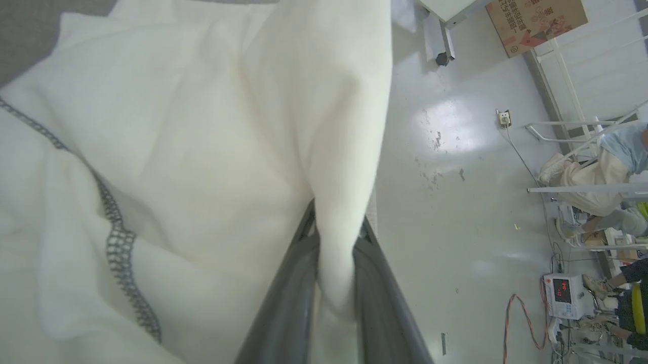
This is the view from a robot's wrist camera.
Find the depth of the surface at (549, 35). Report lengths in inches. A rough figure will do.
Approx. 66 in.

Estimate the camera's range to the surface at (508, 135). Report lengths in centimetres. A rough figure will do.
Approx. 146 cm.

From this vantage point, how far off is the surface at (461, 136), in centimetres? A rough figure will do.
Approx. 112 cm.

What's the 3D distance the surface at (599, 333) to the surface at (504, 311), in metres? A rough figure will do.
Approx. 1.17 m.

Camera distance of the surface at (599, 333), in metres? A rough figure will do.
Approx. 1.49 m.

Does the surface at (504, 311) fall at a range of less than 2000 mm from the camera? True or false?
True.

